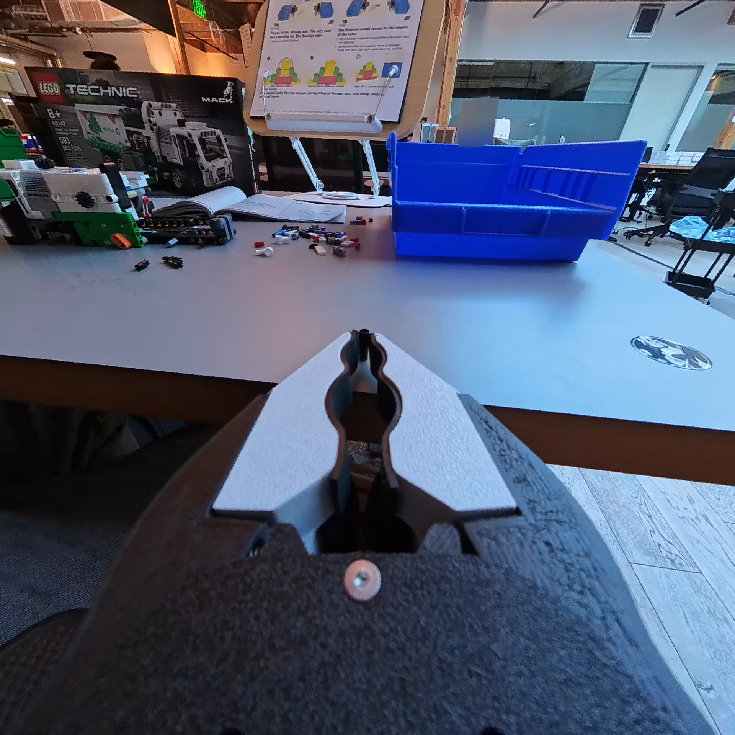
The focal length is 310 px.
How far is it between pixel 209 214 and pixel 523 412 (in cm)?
49.1

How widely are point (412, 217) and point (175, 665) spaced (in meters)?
0.308

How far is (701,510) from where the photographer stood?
91.9 cm

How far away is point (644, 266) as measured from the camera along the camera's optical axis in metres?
2.819

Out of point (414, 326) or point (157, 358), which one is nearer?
point (157, 358)

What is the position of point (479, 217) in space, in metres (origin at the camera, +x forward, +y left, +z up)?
(0.280, -0.102, 0.136)

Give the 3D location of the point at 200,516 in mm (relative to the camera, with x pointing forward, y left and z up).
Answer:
(63, 34, -30)

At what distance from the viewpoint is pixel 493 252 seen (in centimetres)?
31.3

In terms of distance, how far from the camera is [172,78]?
0.544 meters

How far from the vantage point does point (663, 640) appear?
0.660 metres

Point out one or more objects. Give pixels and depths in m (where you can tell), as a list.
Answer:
- table (322, 295): 0.226 m
- thin black pin (363, 344)
- printed sheet (334, 63): 0.525 m

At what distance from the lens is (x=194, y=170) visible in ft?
2.040

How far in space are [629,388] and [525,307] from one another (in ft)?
0.304

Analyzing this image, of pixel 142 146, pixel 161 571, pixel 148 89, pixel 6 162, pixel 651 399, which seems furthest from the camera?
pixel 142 146

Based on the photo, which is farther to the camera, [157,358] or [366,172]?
[366,172]

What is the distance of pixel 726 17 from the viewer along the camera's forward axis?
486.0 centimetres

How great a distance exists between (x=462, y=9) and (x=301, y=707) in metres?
7.497

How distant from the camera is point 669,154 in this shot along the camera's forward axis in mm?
3964
